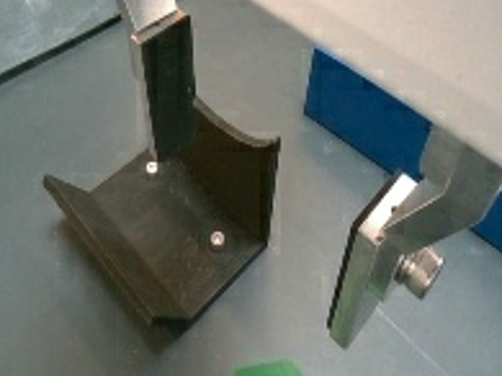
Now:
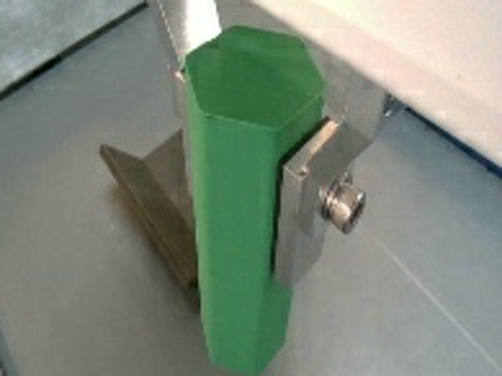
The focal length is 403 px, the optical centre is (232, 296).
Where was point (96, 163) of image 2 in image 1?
[39, 193]
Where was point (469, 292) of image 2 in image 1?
[425, 315]
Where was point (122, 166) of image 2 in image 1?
[69, 198]
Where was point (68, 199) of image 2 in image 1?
[4, 236]
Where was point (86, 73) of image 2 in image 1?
[21, 102]
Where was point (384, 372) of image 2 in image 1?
out of view
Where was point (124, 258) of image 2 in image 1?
[73, 298]
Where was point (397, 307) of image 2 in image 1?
[361, 334]
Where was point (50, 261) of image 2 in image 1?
out of view
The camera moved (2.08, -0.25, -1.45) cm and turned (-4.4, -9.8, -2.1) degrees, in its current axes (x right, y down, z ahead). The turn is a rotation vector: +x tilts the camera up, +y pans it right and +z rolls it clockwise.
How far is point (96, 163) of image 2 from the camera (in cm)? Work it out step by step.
Same point in image 1: (39, 193)
Lens distortion: small, but non-square pixels can throw off triangulation
Depth by eye ≈ 34.3 cm
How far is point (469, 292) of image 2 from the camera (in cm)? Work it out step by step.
Same point in image 1: (425, 315)
Lens distortion: small
Without the rotation = (425, 315) rotated by (4.4, 9.8, 2.1) degrees = (518, 293)
Disparity in x = 518 − 469 = 49 px
Pixels from centre = 518 − 232 = 286 px
Depth = (focal length × move right − pixels from centre × move ahead) / disparity = (403 × 2.08 − 286 × (-1.45)) / 49 = (838.24 − (-414.7)) / 49 = 1252.94 / 49 = 25.6 cm
